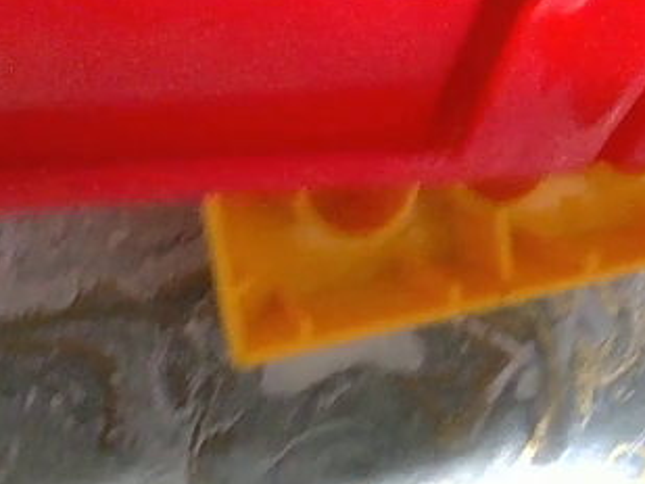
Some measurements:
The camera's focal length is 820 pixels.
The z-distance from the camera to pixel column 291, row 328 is 8.1cm.
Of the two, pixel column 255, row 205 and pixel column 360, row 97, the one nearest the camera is pixel column 360, row 97.
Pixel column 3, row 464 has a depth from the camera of 10.0cm.
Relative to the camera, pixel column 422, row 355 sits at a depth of 11.1cm.
